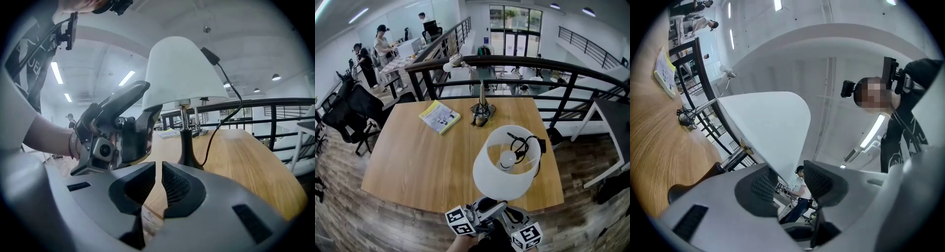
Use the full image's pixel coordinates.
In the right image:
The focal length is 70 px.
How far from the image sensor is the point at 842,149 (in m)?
2.86

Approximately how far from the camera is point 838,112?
2.18 meters

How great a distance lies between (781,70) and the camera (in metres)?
2.51

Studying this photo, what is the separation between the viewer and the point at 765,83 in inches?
134.11

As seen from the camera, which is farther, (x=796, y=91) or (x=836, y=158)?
(x=836, y=158)

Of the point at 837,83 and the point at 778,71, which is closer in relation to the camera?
the point at 837,83

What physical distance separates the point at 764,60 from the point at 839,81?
9.922ft

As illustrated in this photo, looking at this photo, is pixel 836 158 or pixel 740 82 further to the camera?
pixel 740 82

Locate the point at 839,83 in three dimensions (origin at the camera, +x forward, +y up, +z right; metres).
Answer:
(1.658, 1.159, 1.407)

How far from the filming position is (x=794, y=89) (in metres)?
2.76

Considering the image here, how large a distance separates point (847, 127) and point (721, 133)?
10.15m

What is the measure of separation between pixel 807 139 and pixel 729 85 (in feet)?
23.18

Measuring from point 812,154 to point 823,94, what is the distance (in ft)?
11.99

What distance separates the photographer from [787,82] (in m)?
2.75

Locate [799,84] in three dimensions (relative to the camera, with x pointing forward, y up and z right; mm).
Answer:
(2513, 1482, 391)

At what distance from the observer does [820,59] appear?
156.4 cm

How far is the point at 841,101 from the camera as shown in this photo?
76.39 inches
